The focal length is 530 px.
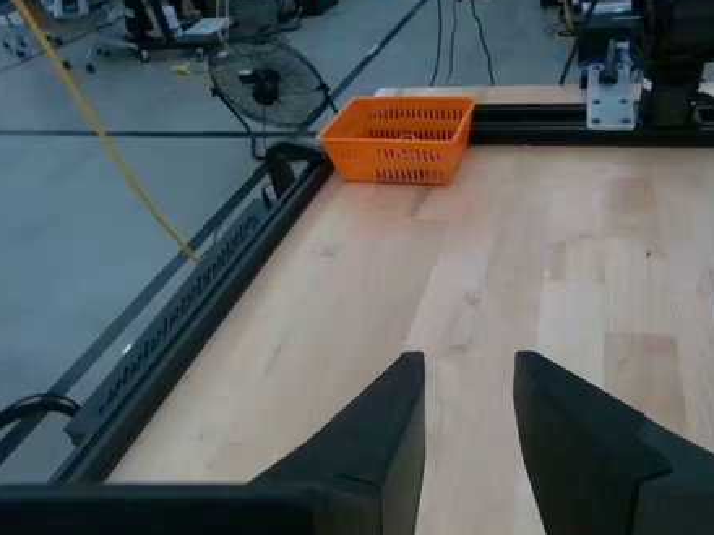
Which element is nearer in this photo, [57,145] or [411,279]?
[411,279]

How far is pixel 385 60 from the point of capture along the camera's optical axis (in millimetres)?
3575

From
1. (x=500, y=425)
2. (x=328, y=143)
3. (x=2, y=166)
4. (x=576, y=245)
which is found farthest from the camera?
(x=2, y=166)

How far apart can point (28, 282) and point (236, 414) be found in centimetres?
228.0

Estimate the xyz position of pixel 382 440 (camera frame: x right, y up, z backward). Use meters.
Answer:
(0.003, -0.022, -0.067)

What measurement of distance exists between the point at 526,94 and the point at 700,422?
49.8 centimetres

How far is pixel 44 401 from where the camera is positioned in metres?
1.295

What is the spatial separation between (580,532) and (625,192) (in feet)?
1.589

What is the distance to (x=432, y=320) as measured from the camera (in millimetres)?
401

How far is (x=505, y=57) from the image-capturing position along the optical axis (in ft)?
10.643

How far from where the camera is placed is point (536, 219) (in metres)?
0.474

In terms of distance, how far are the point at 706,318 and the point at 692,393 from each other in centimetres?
7.2

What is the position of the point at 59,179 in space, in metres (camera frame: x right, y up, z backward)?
(-1.601, 0.478, -3.033)

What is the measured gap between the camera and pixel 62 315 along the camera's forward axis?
204.9 cm

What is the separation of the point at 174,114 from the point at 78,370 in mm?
2190

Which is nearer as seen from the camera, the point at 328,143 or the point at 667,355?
the point at 667,355

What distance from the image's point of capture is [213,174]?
275.5 centimetres

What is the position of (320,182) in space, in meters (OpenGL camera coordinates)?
(-0.039, 0.094, -0.594)

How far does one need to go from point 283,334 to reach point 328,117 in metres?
2.640

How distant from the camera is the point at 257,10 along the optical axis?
4.485m

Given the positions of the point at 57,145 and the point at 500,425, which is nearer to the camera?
the point at 500,425

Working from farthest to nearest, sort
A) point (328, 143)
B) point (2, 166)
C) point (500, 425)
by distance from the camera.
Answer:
point (2, 166) > point (328, 143) > point (500, 425)

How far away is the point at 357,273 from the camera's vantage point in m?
0.464
